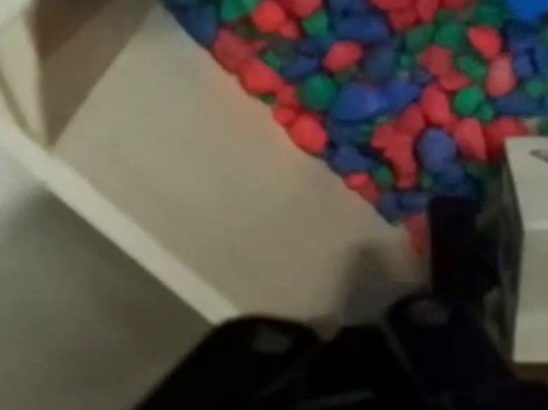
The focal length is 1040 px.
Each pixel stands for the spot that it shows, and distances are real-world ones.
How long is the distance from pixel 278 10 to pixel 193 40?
17 millimetres

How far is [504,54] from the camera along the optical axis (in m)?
0.182

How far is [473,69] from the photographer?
0.600 feet

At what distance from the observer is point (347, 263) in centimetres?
18.2

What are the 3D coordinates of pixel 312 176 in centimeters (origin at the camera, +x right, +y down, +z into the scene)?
(0.7, -0.5, 19.2)

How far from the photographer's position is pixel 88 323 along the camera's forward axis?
9.20 inches

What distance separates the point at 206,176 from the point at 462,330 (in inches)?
2.24

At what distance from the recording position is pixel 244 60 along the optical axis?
18.9 cm

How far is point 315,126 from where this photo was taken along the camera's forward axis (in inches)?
7.56

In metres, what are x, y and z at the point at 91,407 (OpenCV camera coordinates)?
(-0.041, 0.046, 0.247)

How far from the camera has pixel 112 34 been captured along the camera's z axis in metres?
0.163

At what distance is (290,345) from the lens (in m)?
0.118

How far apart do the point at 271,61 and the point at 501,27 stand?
0.137ft

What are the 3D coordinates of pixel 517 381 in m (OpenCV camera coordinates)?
(0.025, 0.018, 0.103)

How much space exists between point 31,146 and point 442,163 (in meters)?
0.082

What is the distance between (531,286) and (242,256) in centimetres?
4.8

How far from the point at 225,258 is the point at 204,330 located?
80 millimetres

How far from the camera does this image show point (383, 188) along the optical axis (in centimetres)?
19.8
